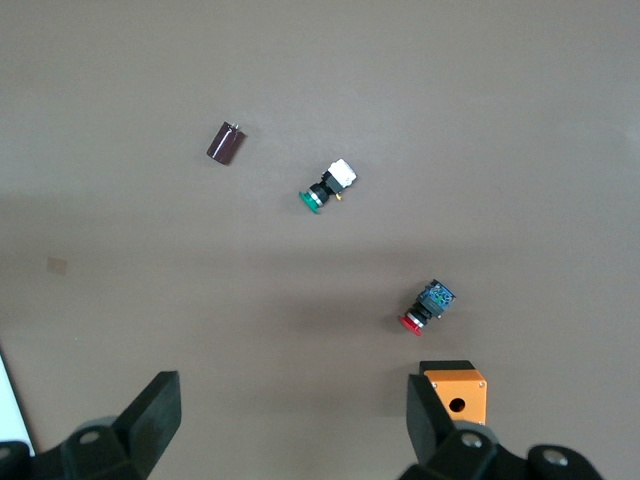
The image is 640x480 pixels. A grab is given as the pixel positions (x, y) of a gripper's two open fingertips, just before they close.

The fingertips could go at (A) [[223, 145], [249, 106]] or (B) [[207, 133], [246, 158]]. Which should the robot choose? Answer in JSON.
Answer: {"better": "B", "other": "finger_hits_object"}

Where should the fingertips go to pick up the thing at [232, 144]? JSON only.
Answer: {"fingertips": [[211, 134], [242, 154]]}

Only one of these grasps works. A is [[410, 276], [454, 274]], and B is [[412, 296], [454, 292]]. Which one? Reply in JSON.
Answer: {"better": "B", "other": "slips"}

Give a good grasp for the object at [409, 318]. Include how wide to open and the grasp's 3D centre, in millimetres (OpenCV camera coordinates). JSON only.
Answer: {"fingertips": [[409, 294], [441, 317]], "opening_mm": 58, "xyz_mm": [149, 93, 561]}

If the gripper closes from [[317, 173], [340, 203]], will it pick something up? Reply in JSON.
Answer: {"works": true}

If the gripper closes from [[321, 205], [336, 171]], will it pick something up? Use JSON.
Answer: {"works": false, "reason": "too_narrow"}

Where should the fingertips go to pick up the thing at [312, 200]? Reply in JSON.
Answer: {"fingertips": [[315, 171], [344, 204]]}

